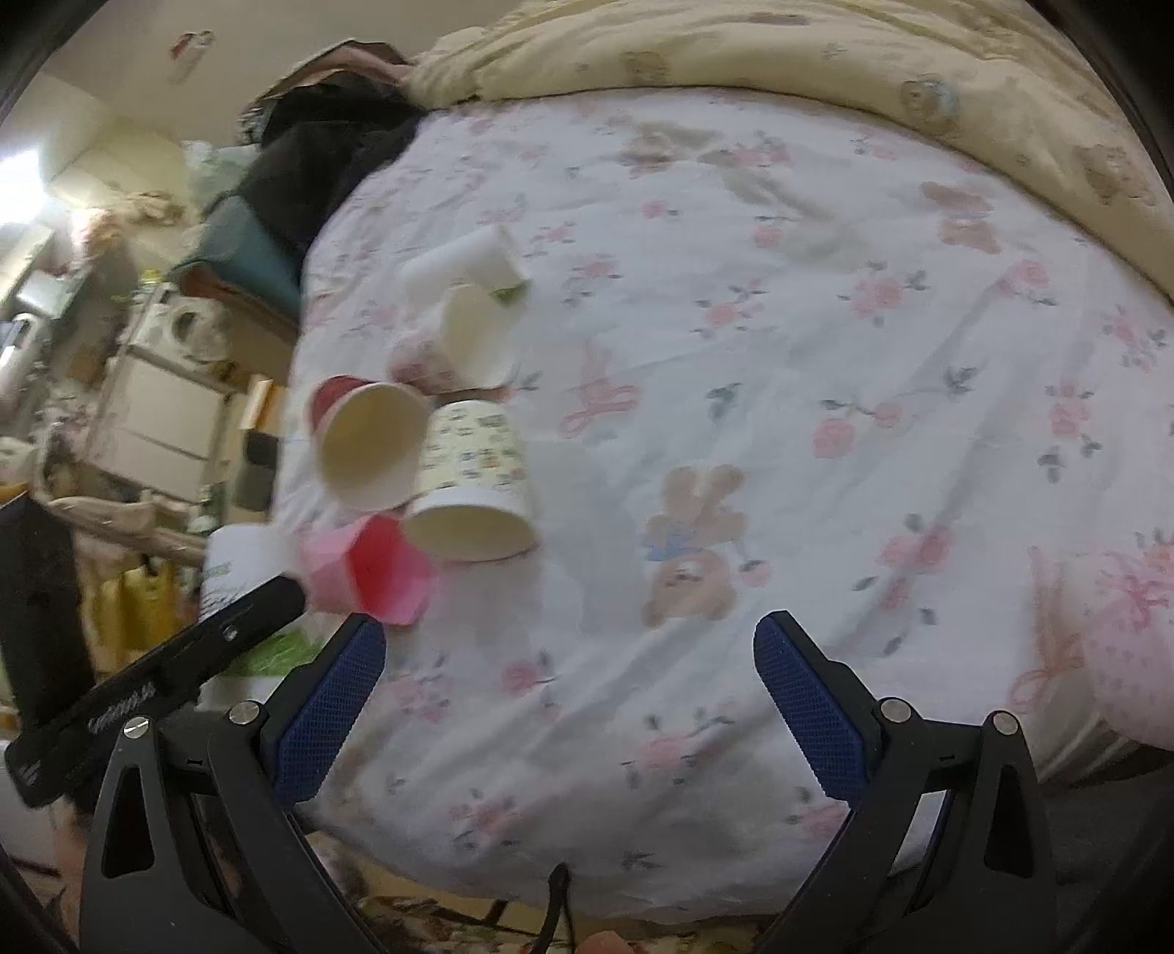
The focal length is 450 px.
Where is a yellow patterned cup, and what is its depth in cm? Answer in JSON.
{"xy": [470, 511], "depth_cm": 20.9}
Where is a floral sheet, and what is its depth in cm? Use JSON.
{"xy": [825, 376], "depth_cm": 19.2}
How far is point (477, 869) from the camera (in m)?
0.183
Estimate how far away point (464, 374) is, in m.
0.263
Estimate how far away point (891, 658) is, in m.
0.137
